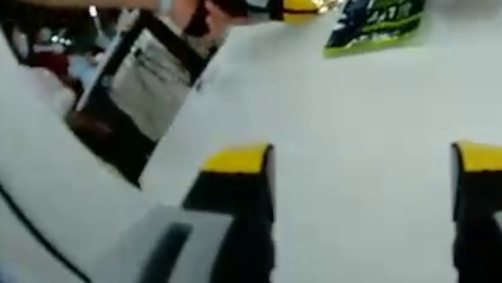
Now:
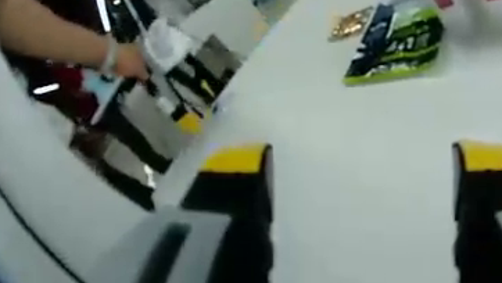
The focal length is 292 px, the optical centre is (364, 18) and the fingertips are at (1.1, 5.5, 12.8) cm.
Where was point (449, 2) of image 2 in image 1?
out of view
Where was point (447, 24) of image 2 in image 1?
out of view
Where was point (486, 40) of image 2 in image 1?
[470, 11]
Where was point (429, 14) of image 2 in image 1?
out of view
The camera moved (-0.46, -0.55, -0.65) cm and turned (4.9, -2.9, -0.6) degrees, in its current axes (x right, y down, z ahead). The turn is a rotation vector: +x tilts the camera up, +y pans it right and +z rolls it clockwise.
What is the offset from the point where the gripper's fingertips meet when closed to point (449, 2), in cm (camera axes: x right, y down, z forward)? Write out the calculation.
In image 1: out of view, so can't triangulate
Depth by eye ~ 23.9 cm
Right of the camera ~ 7.2 cm
Down from the camera ~ -1.4 cm
Offset = (right, down, depth) - fingertips = (7.2, -1.4, 23.9) - (1.1, 5.5, 12.8) = (6.1, -6.9, 11.1) cm
Between the fingers? no
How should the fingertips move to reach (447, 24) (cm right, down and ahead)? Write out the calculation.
In image 1: out of view, so can't triangulate
Depth by eye ~ 25.8 cm
Right of the camera ~ 7.5 cm
Down from the camera ~ 0.6 cm
Offset = (right, down, depth) - fingertips = (7.5, 0.6, 25.8) - (1.1, 5.5, 12.8) = (6.4, -4.9, 13.0) cm
Between the fingers? no
